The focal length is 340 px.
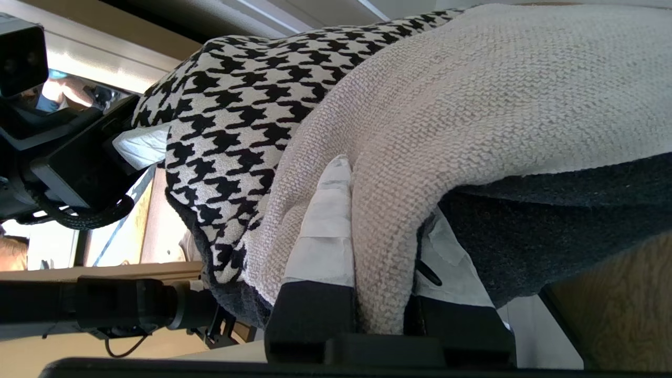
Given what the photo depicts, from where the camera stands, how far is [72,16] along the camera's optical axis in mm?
485

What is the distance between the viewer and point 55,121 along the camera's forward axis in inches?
9.66

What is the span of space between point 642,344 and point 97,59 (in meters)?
1.10

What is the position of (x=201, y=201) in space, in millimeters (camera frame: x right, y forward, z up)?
(-74, 184, -7)

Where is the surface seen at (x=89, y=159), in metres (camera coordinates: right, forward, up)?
(-0.174, 0.234, 0.021)

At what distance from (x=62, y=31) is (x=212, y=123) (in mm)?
526

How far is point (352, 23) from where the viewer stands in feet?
2.33

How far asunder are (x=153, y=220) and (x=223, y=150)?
9.816ft

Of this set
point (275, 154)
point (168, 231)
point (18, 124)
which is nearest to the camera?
point (275, 154)

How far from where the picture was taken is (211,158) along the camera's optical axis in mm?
180

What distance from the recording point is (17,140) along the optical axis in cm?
24.0

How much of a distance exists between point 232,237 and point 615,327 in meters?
0.74

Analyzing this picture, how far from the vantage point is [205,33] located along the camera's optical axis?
67.9 centimetres

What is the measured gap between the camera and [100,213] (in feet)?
0.78

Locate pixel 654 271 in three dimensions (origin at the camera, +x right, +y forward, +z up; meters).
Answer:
(0.547, 0.577, -0.143)

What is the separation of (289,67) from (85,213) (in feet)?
0.59

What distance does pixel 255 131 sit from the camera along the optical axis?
17.7 centimetres

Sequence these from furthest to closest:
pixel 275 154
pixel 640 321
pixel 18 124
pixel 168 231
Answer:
pixel 168 231
pixel 640 321
pixel 18 124
pixel 275 154

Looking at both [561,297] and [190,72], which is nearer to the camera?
[190,72]

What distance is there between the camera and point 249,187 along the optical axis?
17.3 cm

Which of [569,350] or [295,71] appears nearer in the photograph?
[295,71]

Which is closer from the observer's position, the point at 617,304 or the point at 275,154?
the point at 275,154

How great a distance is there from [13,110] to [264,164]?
0.723 ft
